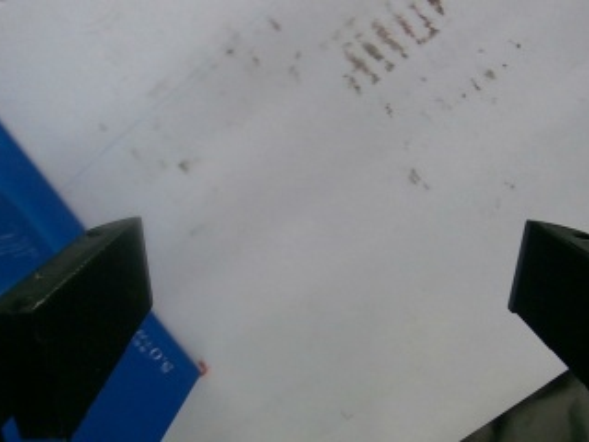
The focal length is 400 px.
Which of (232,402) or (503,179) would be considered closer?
(503,179)

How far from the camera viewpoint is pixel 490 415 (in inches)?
10.50

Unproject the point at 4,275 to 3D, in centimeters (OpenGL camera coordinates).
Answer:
(-13.2, -2.5, -17.9)

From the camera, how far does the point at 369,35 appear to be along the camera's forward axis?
241 mm

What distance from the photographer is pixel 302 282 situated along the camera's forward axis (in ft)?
0.855

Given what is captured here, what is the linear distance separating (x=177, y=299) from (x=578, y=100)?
0.917ft

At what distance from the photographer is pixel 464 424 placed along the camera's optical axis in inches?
10.56

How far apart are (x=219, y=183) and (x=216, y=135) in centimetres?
3.0

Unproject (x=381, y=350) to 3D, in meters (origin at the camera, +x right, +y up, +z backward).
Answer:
(0.058, -0.086, -0.264)

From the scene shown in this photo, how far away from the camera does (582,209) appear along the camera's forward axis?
24.9cm

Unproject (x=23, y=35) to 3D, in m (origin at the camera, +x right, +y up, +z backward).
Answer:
(-0.172, 0.117, -0.249)

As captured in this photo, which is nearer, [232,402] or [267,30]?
[267,30]

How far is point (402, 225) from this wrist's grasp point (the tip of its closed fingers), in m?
0.153

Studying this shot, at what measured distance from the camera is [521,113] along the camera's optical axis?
9.58 inches

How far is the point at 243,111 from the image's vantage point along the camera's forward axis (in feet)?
0.818

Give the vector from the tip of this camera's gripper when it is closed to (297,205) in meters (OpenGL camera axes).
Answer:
(-0.007, 0.018, -0.141)

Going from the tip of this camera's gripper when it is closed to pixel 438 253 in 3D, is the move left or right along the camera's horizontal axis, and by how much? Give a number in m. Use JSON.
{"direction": "right", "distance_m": 0.084}

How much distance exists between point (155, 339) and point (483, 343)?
210 millimetres

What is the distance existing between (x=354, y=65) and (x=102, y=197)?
181mm

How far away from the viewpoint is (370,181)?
252 millimetres

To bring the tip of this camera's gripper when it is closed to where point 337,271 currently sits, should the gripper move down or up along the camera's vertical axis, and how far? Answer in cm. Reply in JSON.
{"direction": "down", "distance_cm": 2.5}

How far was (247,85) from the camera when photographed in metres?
0.247

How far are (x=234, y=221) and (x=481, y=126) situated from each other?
16.4cm
